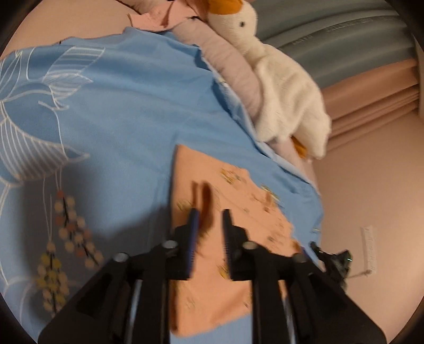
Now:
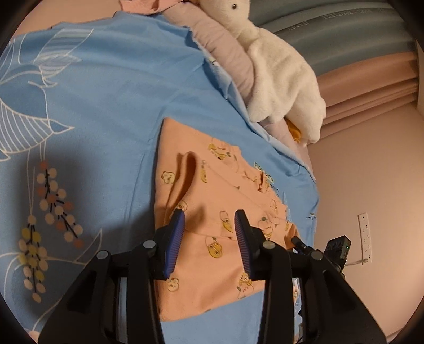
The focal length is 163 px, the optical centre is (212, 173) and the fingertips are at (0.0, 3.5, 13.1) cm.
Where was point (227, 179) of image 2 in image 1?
[236, 203]
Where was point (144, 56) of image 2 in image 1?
[157, 79]
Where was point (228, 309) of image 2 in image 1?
[236, 325]
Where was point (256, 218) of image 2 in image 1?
[262, 238]
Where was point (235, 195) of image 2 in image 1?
[244, 218]
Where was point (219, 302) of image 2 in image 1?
[229, 318]
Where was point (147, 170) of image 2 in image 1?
[163, 199]
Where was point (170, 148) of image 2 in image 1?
[184, 176]
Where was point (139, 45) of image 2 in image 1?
[151, 68]
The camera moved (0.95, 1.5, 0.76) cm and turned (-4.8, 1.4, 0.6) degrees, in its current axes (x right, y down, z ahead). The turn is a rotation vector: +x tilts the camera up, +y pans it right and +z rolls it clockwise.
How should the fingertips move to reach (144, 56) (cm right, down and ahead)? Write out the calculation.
In image 1: (157, 79)
Lens distortion: too large to triangulate
Depth: about 15.5 cm
Right of the camera: about -8.6 cm
Down from the camera: about -14.9 cm
From the fingertips = (right, down, depth) - fingertips = (-8.6, -14.9, 15.5) - (0.0, 3.5, 13.1) = (-8.6, -18.4, 2.4) cm
Would closing now pinch that exact spot? no
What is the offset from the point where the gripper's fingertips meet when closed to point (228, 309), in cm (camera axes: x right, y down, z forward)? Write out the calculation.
In image 1: (236, 325)
Lens distortion: too large to triangulate
Depth: about 15.5 cm
Right of the camera: about 2.0 cm
Down from the camera: about 17.6 cm
From the fingertips = (right, down, depth) - fingertips = (2.0, 17.6, 15.5) - (0.0, 3.5, 13.1) = (2.0, 14.1, 2.4) cm
Would closing now pinch that exact spot? no
